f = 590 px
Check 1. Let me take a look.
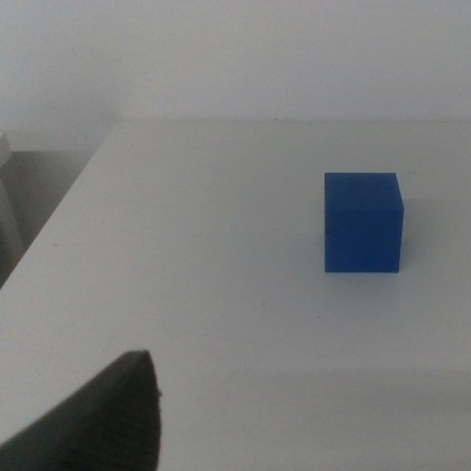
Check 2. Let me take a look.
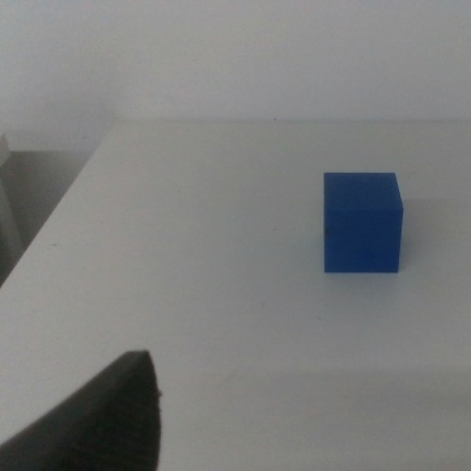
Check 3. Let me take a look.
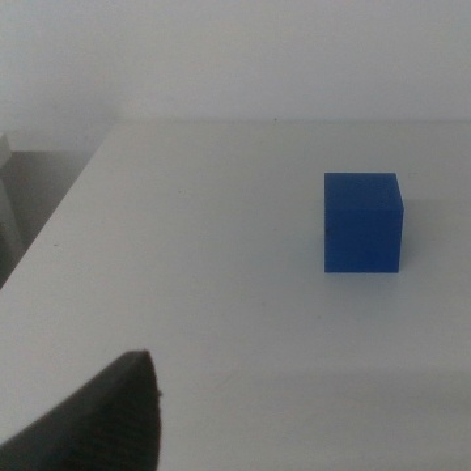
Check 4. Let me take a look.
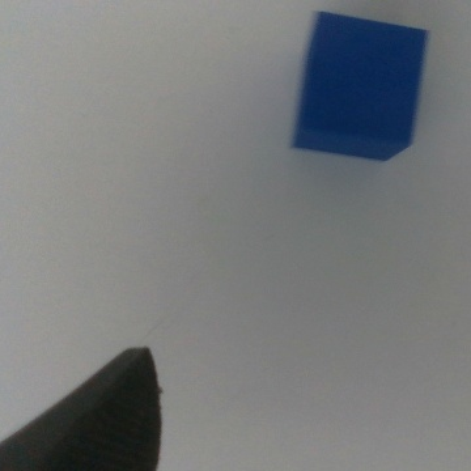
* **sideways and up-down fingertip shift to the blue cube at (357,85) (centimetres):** right by 1.0, then up by 4.3
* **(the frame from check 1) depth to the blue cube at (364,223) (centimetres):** 37.2
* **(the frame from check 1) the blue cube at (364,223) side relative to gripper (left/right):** right
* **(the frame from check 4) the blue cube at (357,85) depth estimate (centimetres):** 24.3
